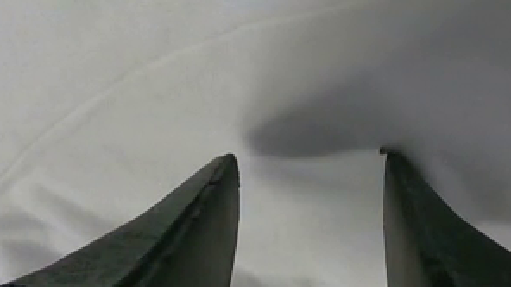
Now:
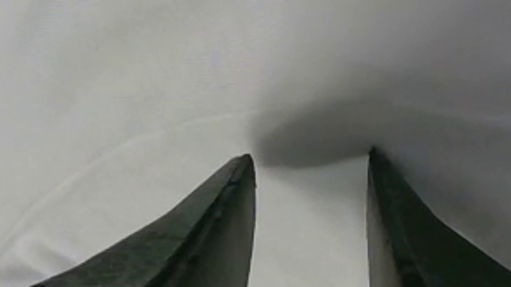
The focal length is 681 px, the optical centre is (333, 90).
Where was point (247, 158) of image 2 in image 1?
moved
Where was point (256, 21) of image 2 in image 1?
out of view
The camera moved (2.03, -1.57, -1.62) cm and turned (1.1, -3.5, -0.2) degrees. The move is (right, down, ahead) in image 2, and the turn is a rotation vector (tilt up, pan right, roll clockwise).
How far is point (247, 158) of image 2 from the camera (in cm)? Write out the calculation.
In image 1: it moved, so can't triangulate
Estimated depth ≈ 15.3 cm
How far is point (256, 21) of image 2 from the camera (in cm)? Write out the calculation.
In image 1: out of view, so can't triangulate
Estimated depth ≈ 13.7 cm
